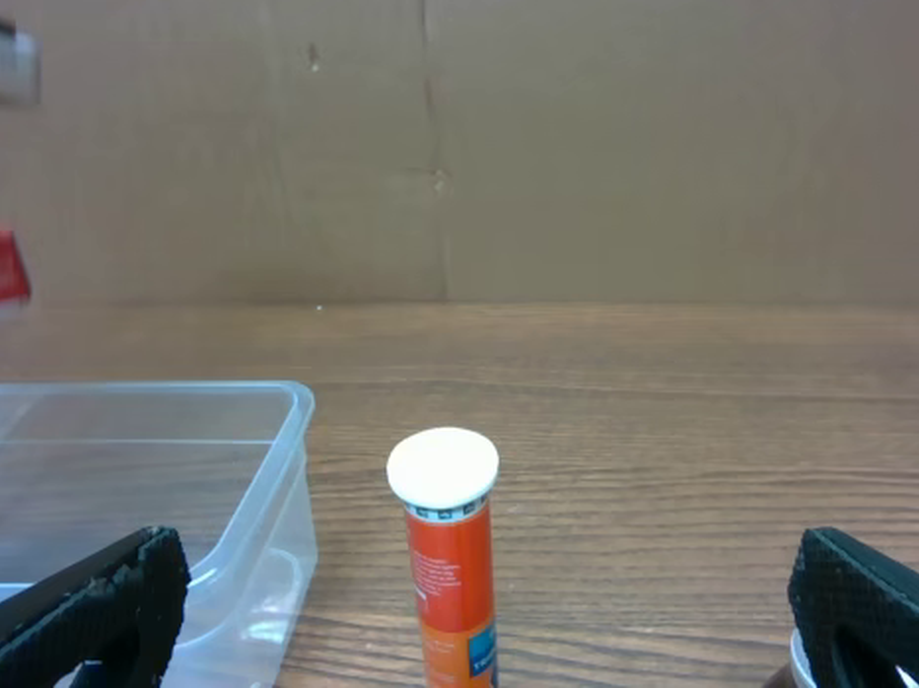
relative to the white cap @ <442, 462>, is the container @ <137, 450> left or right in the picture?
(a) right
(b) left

(b)

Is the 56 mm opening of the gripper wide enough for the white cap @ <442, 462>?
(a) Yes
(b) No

(a)

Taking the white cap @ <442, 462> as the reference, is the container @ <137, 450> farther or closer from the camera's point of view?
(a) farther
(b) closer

(a)

